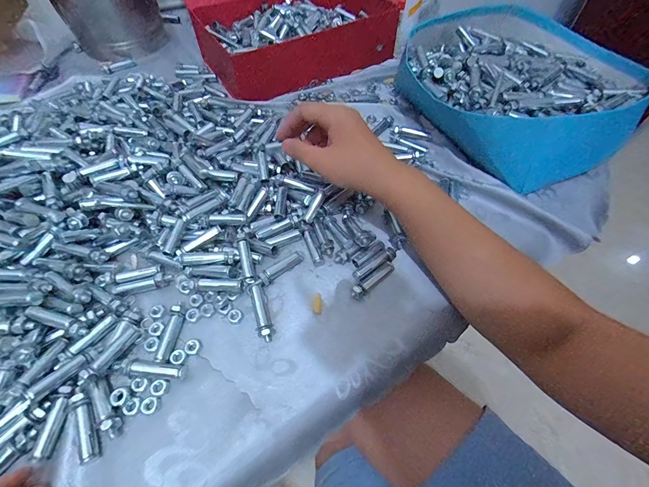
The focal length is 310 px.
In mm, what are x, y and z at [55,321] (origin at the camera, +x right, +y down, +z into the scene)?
(-233, 67, 272)

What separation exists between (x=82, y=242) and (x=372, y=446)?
1.338ft

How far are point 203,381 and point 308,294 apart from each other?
11.9cm

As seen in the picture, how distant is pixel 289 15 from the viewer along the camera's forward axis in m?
0.521

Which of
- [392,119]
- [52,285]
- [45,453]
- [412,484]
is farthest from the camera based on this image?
[392,119]

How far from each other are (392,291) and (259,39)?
0.439 metres

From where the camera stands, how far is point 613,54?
1.461 feet

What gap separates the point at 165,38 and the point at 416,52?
1.524 ft

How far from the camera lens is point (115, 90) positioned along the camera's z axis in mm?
481

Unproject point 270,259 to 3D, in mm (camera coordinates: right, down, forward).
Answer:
(-57, 17, 333)

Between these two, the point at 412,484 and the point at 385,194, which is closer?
the point at 385,194

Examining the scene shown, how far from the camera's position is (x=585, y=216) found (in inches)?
15.14

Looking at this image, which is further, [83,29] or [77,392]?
[83,29]

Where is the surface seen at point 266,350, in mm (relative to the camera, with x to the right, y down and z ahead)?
(-51, 96, 280)

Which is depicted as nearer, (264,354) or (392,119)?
(264,354)

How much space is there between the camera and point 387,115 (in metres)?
0.462

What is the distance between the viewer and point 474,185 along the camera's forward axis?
15.11 inches

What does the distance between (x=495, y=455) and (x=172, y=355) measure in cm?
39.2

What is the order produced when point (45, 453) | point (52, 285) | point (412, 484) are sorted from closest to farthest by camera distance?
point (45, 453) → point (52, 285) → point (412, 484)

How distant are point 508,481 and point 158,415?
38.7 centimetres

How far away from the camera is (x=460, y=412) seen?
41.3 centimetres

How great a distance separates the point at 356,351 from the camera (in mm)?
279

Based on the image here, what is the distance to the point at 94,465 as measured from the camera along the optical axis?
0.231m
